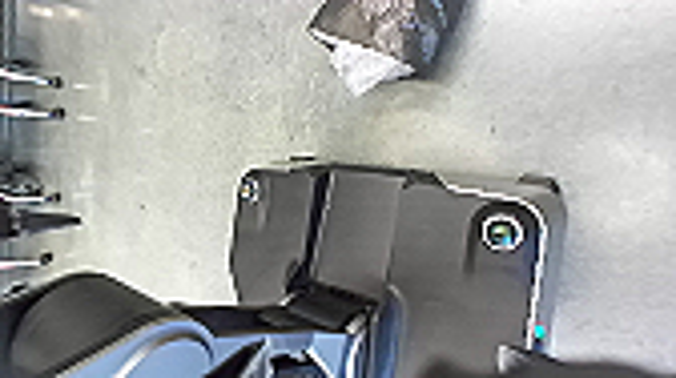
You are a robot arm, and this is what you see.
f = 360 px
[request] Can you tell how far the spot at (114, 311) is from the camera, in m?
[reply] In camera coordinates, the spot at (114, 311) has a depth of 0.31 m.
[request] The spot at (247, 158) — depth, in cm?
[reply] The z-distance from the camera to the spot at (247, 158) is 124 cm.
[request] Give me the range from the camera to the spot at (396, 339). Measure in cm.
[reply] Measured from the camera, the spot at (396, 339) is 61 cm away.
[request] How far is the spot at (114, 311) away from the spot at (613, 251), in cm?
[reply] The actual distance between the spot at (114, 311) and the spot at (613, 251) is close to 81 cm.
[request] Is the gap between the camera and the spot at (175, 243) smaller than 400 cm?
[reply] Yes.
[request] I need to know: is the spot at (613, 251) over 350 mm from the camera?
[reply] Yes.
